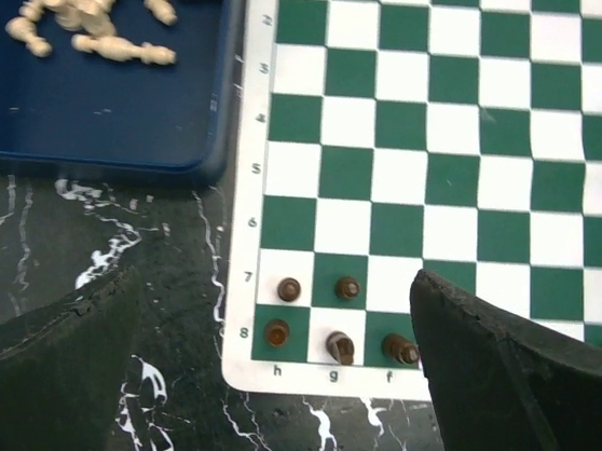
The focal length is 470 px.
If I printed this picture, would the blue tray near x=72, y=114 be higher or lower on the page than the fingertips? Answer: Higher.
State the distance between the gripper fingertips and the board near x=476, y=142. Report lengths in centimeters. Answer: About 23.5 centimetres.
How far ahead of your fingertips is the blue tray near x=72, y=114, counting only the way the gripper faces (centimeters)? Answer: About 18.4 centimetres.
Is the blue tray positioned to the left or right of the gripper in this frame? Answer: Left.
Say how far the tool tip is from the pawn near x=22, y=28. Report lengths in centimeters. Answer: About 28.9 centimetres.
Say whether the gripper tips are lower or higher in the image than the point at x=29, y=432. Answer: Higher.
